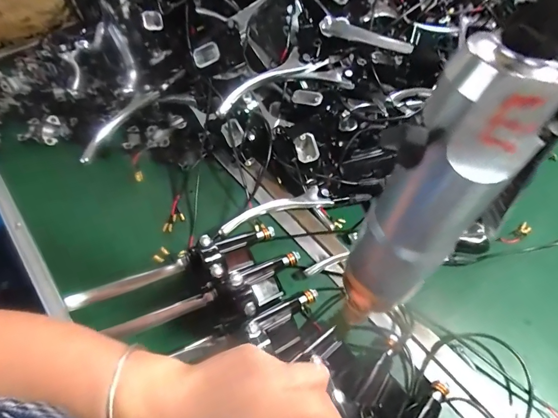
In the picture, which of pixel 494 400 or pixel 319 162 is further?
pixel 319 162

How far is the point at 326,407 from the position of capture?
219 millimetres

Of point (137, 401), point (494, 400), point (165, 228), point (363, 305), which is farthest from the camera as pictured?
point (165, 228)

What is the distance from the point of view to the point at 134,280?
14.83 inches

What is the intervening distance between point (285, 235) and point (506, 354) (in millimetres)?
256

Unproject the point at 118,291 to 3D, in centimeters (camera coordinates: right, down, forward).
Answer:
(-17.5, 9.0, 37.7)

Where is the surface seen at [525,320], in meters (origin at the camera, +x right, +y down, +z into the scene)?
(0.265, 0.120, 0.372)

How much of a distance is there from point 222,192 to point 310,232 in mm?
136

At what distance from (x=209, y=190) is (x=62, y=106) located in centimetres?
27.0

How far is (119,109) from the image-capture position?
1.645 feet

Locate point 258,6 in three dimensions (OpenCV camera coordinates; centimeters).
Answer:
(-2.8, -26.8, 45.8)

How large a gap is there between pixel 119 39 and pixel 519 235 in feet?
2.008

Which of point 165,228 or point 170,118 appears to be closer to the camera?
point 165,228

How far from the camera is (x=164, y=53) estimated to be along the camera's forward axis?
50.5cm

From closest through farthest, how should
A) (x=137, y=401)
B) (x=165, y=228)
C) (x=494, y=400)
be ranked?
(x=137, y=401) < (x=494, y=400) < (x=165, y=228)

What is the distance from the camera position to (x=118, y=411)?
221 mm

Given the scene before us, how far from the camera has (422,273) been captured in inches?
6.42

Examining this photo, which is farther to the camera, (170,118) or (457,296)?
(170,118)

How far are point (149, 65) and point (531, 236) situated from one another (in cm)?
55.0

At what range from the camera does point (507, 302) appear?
382 mm

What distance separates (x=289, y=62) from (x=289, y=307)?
0.993 feet

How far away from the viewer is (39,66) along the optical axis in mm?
575

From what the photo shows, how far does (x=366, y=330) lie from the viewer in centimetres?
36.2
